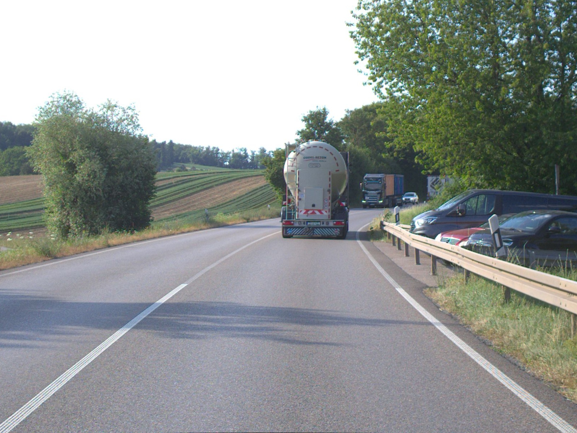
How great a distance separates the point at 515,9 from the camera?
38.6 meters

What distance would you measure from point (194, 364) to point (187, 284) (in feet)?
33.7

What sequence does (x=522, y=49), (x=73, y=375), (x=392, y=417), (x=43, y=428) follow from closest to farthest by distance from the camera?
(x=43, y=428) < (x=392, y=417) < (x=73, y=375) < (x=522, y=49)

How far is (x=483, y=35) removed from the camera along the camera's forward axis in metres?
40.8

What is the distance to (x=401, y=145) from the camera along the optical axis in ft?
151

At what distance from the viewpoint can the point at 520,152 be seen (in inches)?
1727

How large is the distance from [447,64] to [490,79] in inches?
64.5

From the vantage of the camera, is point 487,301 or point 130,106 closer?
point 487,301

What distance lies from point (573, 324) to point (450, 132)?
30340 millimetres

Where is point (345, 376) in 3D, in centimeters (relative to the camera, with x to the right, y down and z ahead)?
(49, 137, 1064)

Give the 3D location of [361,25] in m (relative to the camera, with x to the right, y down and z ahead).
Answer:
(2.65, -6.91, 45.07)

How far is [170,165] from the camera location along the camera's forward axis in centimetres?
6948

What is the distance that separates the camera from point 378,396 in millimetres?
9640

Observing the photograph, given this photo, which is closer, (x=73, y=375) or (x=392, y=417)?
(x=392, y=417)

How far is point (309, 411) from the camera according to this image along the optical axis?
888cm

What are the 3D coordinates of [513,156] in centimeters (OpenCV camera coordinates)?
(755, -200, 4166)

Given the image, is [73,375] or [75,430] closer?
[75,430]

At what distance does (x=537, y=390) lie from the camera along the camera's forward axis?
10.2 m

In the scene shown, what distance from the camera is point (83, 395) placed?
372 inches

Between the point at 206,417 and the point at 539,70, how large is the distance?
32.8 metres

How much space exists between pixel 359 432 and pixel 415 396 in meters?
1.60

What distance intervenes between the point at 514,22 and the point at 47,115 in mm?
38734

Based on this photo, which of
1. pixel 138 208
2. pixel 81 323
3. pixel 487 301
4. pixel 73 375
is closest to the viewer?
pixel 73 375
